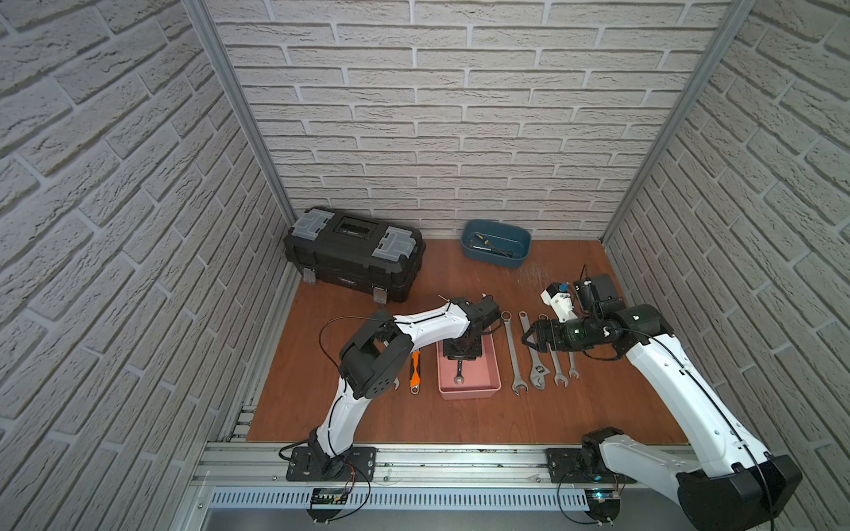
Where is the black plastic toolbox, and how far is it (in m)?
(397, 253), 0.938 m
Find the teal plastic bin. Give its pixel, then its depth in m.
(500, 243), 1.214 m
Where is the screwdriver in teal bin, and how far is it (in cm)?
(480, 242), 120.8 cm
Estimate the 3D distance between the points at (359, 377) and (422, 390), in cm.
37.6
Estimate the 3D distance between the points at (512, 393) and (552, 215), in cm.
67.0
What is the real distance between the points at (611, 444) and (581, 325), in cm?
24.2
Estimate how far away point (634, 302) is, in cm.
110.0
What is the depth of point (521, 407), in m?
0.846
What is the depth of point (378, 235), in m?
0.991
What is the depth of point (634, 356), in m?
0.500
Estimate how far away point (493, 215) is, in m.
1.192
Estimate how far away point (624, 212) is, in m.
1.132
